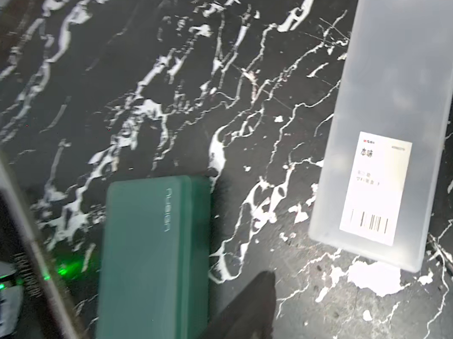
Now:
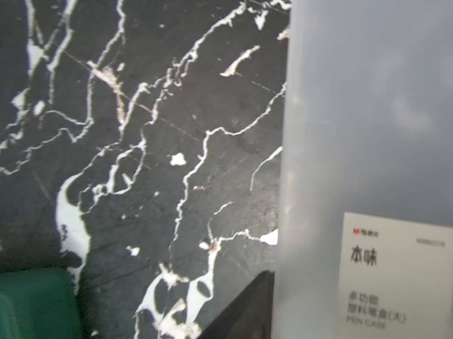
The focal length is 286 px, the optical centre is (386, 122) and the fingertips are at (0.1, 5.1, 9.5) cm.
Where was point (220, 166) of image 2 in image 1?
[300, 123]
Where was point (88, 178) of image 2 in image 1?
[230, 127]
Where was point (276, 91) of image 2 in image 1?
[333, 85]
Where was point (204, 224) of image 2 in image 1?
[287, 154]
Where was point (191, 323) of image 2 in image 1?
[271, 211]
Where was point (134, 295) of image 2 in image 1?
[243, 194]
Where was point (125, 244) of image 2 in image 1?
[243, 164]
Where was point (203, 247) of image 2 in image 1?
[284, 167]
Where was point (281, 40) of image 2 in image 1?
[339, 60]
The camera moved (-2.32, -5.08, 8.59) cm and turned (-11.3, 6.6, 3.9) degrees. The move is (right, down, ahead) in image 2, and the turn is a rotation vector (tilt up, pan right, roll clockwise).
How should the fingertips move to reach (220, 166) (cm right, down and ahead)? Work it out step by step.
In image 1: (300, 123)
Lens distortion: small
Without the rotation = (300, 123) rotated by (11.3, -6.6, -3.9) degrees = (259, 72)
Parallax in y = 72 − 166 = -94 px
Pixels from centre = 72 − 122 = -50 px
Depth = (focal length × move down − pixels from centre × move ahead) ÷ parallax = (286 × (-5.08) − (-50) × 8.59) ÷ (-94) = (-1452.88 − (-429.5)) ÷ (-94) = -1023.38 ÷ (-94) = 10.9 cm
Right of the camera ≈ -6.3 cm
Down from the camera ≈ 1.5 cm
Offset = (right, down, depth) − fingertips = (-6.3, 1.5, 10.9) − (0.1, 5.1, 9.5) = (-6.4, -3.6, 1.4) cm
Would closing now pinch that exact spot? no
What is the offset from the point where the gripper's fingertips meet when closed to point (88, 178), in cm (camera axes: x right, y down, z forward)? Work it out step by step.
In image 1: (230, 127)
Lens distortion: small
Without the rotation = (230, 127) rotated by (11.3, -6.6, -3.9) degrees = (180, 81)
Parallax in y = 81 − 178 = -97 px
Pixels from centre = 81 − 122 = -41 px
Depth = (focal length × move down − pixels from centre × move ahead) ÷ parallax = (286 × (-5.08) − (-41) × 8.59) ÷ (-97) = (-1452.88 − (-352.19)) ÷ (-97) = -1100.69 ÷ (-97) = 11.3 cm
Right of the camera ≈ -11.8 cm
Down from the camera ≈ 2.0 cm
Offset = (right, down, depth) − fingertips = (-11.8, 2.0, 11.3) − (0.1, 5.1, 9.5) = (-11.9, -3.1, 1.8) cm
Would closing now pinch that exact spot? no
